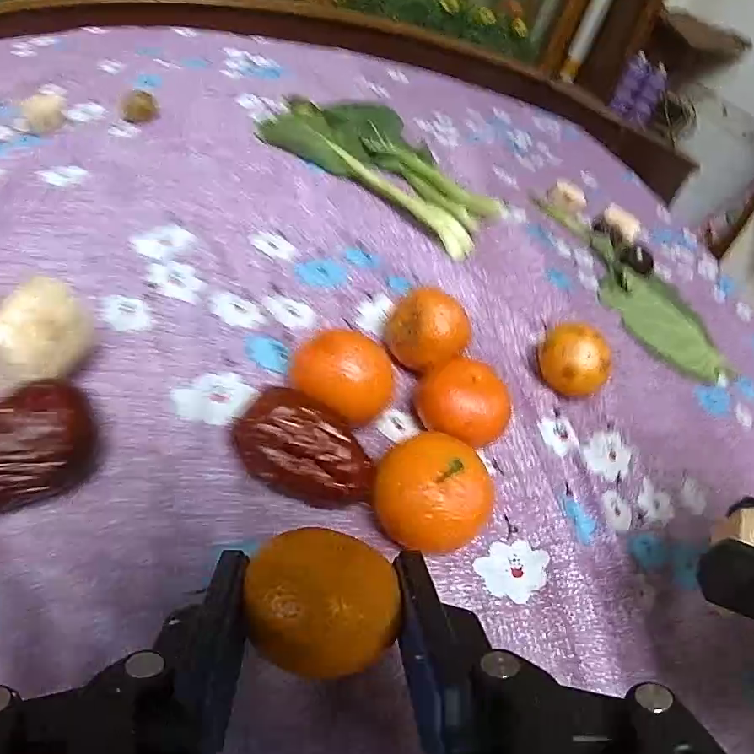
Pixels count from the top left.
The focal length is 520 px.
Operator: Which image half, right or left, should the arm drop a lid in so it shares a side with the part of the purple flowered cloth at pixel (x=204, y=244)?
a: left b: right
Robot: a
Operator: Is the part of the purple flowered cloth at pixel (x=204, y=244) lost if only the left half of the frame is kept?
a: yes b: no
Robot: b
